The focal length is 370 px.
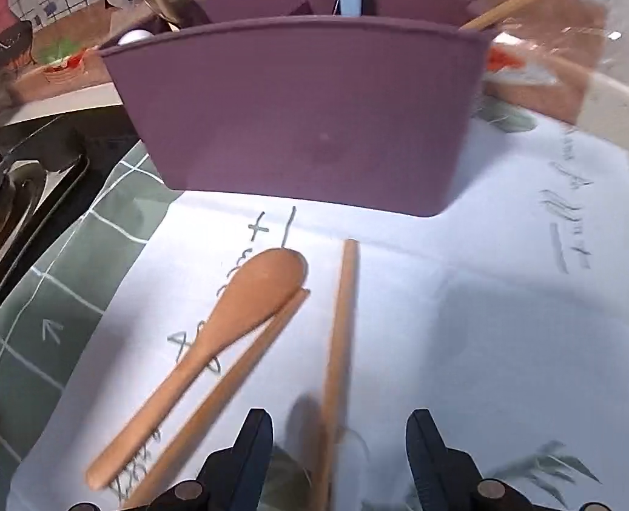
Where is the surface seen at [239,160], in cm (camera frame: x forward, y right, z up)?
(19.4, -4.0, 5.2)

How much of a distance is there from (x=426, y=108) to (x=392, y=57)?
0.027 m

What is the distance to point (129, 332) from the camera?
0.554 feet

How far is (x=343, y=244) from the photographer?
18.4cm

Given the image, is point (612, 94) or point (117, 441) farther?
point (612, 94)

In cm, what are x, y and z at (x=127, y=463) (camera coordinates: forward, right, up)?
(12.8, -8.3, -8.5)

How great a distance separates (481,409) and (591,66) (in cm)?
26.9

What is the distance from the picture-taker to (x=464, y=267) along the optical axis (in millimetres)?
171

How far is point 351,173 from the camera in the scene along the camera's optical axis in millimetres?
183

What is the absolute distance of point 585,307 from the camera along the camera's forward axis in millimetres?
150

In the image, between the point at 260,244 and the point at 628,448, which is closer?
the point at 628,448

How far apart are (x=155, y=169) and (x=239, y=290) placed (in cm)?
12.7

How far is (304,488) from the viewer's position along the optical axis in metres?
0.118

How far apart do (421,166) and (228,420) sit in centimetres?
14.1

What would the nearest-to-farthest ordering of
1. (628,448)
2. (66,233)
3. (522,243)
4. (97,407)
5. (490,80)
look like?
(628,448) < (97,407) < (522,243) < (66,233) < (490,80)

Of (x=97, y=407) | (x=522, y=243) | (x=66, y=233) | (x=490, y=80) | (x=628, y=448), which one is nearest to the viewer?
(x=628, y=448)

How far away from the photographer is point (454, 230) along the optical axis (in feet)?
0.610

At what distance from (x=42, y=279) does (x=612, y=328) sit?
0.310 meters

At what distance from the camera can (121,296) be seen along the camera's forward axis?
7.22 inches

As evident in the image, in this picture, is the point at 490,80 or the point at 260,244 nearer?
the point at 260,244

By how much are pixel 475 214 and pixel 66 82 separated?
56.4 cm

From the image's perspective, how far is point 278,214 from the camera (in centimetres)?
20.2

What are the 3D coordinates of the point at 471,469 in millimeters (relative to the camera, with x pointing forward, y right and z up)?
(73, 38, -51)
